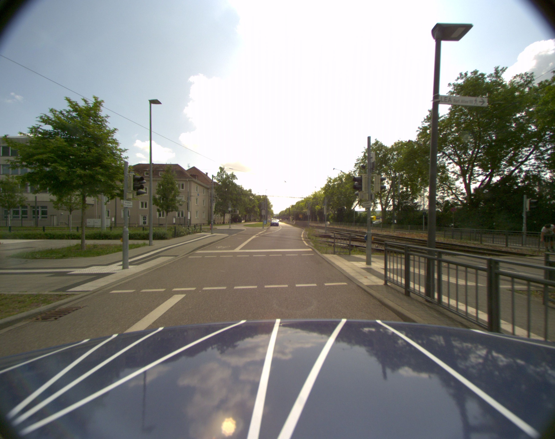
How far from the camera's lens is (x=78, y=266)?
7.38m

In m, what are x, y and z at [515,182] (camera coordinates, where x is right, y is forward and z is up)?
(27.65, 22.76, 4.60)

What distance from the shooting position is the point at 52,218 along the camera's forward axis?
40.7 meters

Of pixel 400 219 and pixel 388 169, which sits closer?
pixel 400 219

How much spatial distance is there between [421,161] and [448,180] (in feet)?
21.9

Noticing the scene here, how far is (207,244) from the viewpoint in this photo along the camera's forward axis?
39.7ft

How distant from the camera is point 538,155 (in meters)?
18.9

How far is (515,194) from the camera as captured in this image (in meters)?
20.2

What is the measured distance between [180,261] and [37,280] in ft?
12.6

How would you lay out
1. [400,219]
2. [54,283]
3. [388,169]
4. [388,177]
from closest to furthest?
[54,283], [400,219], [388,169], [388,177]

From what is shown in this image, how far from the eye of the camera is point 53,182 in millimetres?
9785

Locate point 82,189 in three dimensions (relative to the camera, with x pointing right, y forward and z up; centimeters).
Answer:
(-967, 963, 159)

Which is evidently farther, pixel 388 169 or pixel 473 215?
pixel 388 169

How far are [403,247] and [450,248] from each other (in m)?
2.13

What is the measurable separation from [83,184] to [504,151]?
124 ft

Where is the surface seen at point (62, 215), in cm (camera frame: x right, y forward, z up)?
(-4564, 4118, 126)

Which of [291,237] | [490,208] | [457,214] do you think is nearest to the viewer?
[291,237]

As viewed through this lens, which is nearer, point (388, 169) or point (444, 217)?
point (444, 217)

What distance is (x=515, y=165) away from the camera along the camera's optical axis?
22.8 meters

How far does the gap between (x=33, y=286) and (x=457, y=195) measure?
1502 inches

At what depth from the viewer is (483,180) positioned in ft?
78.1

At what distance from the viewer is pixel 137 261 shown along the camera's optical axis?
8146mm

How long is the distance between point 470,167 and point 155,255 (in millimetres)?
39601
